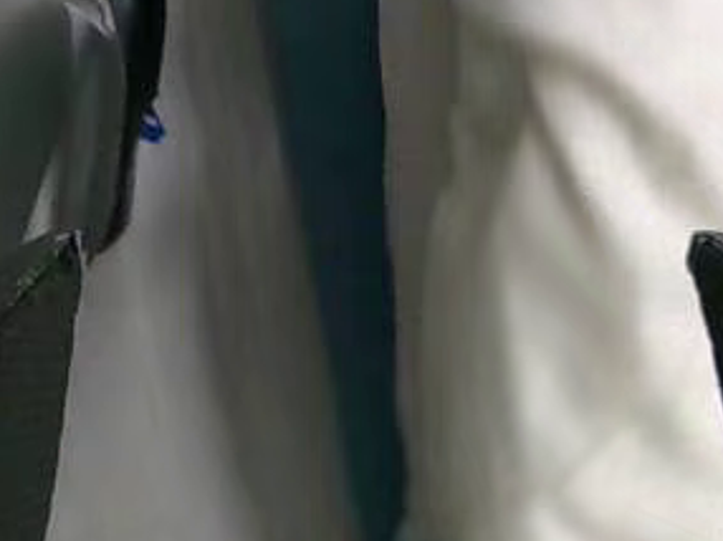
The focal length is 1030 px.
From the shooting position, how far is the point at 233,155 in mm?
664

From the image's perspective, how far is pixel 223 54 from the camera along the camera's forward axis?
63.3cm

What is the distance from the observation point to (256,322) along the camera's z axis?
2.262 feet

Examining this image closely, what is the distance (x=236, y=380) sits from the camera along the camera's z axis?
2.306 ft

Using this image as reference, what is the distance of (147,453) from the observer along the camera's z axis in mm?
717

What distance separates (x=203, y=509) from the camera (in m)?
0.733
